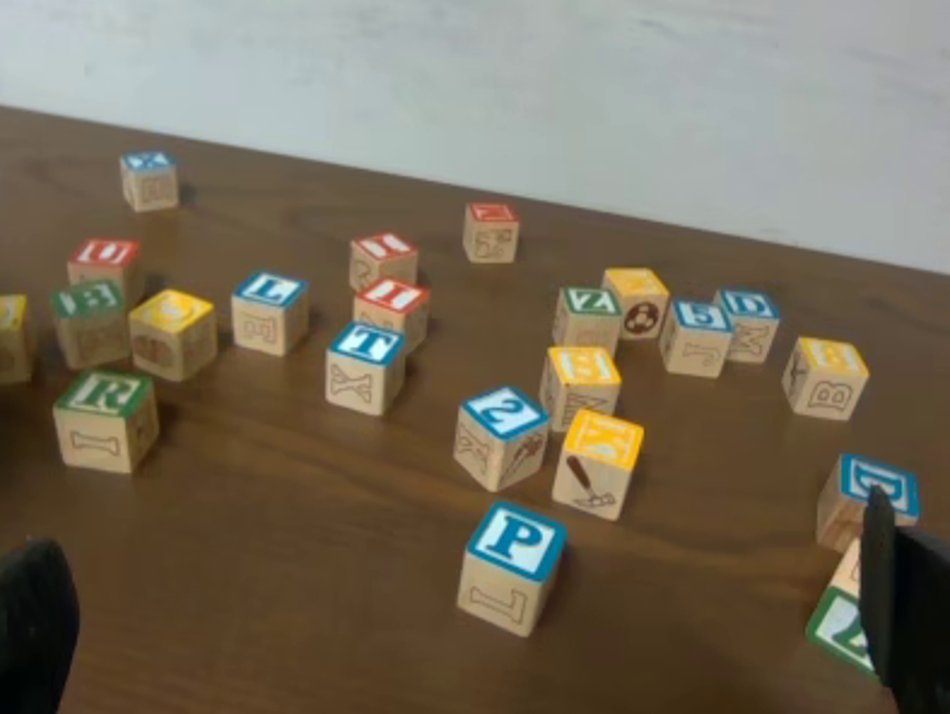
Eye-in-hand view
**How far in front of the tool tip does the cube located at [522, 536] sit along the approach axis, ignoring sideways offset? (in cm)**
15.2 cm

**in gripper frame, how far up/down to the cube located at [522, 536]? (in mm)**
115 mm down

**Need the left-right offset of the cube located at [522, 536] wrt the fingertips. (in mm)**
20 mm to the right

